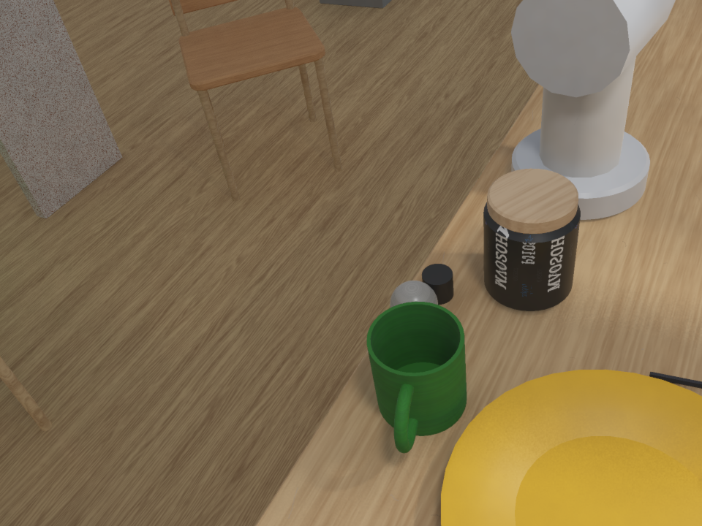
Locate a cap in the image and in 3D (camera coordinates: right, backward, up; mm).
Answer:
(439,281), at (81, -611, -17)

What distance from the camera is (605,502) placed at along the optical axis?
0.464 metres

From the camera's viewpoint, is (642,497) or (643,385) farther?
(643,385)

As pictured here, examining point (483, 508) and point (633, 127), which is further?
point (633, 127)

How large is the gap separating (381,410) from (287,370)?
1.267 m

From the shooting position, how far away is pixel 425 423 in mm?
515

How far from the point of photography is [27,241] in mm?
2370

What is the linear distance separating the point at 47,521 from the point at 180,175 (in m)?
1.358

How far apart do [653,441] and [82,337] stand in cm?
179.9

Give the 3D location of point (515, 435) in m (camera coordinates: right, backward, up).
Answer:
(0.123, -0.504, -0.129)

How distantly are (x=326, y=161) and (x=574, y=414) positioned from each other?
2.044m

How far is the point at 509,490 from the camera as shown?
478 millimetres

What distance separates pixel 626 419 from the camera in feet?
1.651

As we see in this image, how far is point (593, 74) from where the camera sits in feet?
1.900

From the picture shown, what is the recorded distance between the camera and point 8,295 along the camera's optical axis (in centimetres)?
216.7

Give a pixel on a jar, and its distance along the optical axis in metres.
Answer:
(530,239), 0.544 metres

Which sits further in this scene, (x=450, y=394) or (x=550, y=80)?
(x=550, y=80)

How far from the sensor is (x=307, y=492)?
506mm

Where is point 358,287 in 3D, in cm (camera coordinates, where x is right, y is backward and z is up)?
(2.2, -197.1, -7.2)
